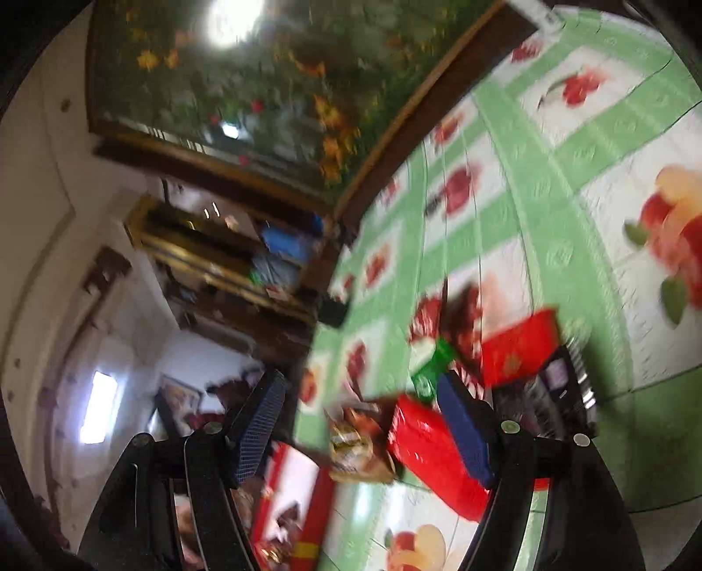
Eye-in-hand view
How far away from the viewer does the point at (293, 106) sit? (in centimeters)
103.5 centimetres
Where along the depth axis is the green pack near (432, 365), counting from the camera? (in centimeters)
20.4 centimetres
Depth estimate for the red box near (520, 347), please. (in centimeters)
13.3 centimetres
Work out how far the brown-gold pack near (356, 444) is from the camera's viewpoint. (in centimeters)
22.1 centimetres
Which one is closer to the lens, the red pack near (421, 448) or the point at (281, 247), in this image?
the red pack near (421, 448)
